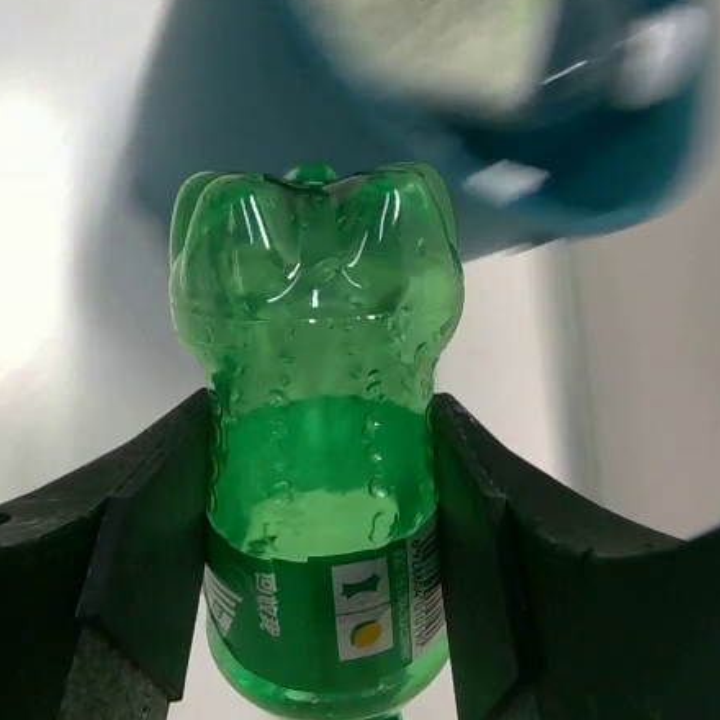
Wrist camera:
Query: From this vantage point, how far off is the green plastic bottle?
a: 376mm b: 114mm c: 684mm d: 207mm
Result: b
